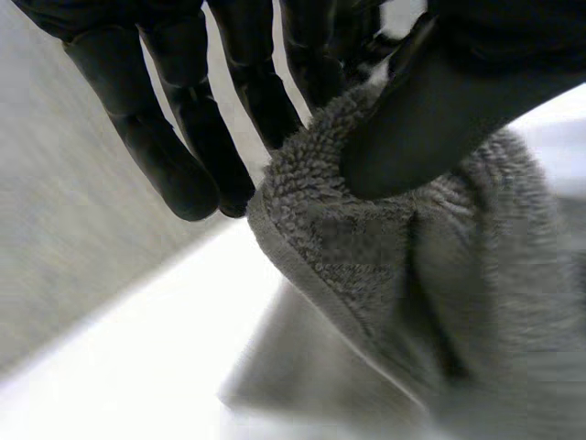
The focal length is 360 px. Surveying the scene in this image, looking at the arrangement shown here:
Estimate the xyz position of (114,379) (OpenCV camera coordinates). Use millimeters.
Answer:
(-197, 172, 393)

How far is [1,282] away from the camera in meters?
0.565

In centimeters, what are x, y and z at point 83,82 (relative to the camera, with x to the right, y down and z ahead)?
(-35.4, -23.7, 60.0)

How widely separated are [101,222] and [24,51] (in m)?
0.287

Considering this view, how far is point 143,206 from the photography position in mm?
670

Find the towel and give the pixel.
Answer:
(366,238)

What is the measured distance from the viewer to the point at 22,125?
561 mm

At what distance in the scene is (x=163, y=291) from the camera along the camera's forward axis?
1.829ft

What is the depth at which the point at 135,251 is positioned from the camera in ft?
2.194

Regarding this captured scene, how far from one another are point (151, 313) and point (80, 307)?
0.211m

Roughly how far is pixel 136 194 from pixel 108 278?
15.9cm

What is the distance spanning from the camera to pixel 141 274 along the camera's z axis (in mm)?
676

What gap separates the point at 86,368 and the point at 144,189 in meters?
0.330

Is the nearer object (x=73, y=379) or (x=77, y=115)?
(x=73, y=379)

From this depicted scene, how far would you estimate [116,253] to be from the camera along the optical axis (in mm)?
651

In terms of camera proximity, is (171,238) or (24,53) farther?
(171,238)

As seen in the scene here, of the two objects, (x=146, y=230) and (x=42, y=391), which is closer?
(x=42, y=391)

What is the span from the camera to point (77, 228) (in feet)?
2.016
